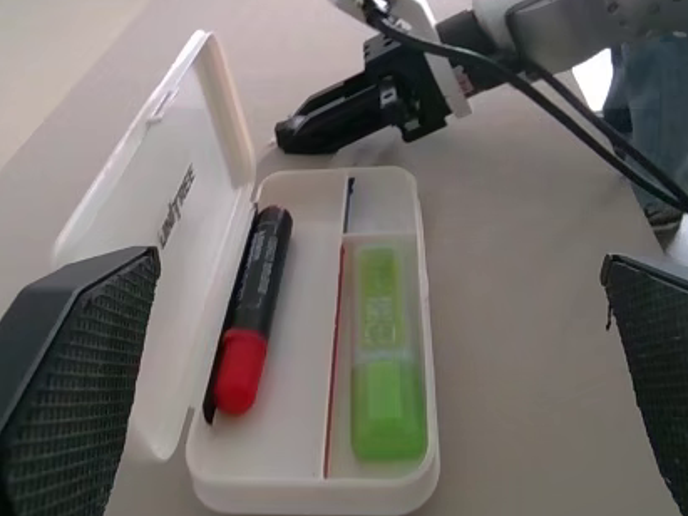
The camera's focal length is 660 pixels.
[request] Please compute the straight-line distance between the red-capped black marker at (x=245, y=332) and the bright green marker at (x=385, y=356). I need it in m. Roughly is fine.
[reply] 0.06 m
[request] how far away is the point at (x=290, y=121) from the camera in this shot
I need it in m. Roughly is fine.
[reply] 0.42 m
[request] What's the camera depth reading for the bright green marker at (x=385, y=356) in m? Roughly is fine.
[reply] 0.29 m
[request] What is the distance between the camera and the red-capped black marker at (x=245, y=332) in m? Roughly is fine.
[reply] 0.29 m
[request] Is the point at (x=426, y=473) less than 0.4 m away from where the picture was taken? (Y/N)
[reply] Y
